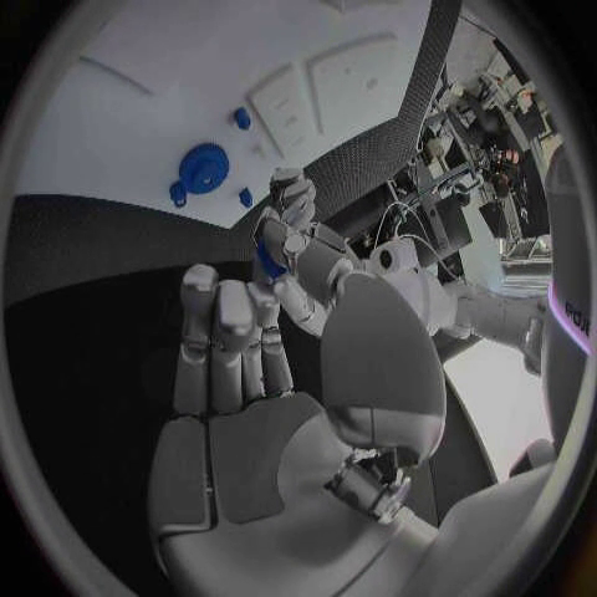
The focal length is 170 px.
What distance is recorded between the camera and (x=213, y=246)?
1.163 feet

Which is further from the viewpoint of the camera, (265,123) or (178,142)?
(265,123)

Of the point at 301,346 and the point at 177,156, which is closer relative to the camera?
the point at 177,156

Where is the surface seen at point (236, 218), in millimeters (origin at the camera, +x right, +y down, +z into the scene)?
(-112, -128, 312)

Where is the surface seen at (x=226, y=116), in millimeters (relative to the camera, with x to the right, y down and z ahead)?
(-66, -146, 123)

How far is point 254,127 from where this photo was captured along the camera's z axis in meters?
0.152

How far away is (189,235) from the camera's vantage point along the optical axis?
0.878ft

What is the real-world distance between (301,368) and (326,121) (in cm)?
126.4

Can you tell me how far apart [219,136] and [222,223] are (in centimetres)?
17.1

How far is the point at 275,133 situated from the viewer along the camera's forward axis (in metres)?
0.172

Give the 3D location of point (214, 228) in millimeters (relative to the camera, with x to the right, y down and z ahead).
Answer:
(-153, -109, 297)

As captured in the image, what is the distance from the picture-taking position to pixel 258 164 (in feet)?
0.698

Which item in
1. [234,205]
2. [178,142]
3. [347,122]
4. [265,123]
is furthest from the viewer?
[234,205]

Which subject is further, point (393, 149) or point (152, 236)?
point (393, 149)

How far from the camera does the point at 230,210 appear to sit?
280 millimetres

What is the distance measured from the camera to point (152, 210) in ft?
0.545

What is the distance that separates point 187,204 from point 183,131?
0.346 ft

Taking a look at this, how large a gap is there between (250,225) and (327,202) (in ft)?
0.829

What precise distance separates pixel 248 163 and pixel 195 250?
20.4cm

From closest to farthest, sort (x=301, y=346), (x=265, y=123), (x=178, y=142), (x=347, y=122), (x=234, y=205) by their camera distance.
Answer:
1. (x=178, y=142)
2. (x=265, y=123)
3. (x=347, y=122)
4. (x=234, y=205)
5. (x=301, y=346)

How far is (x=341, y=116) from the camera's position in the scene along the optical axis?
182 millimetres

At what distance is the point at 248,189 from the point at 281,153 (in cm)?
7.3

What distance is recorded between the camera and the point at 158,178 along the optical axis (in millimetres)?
135
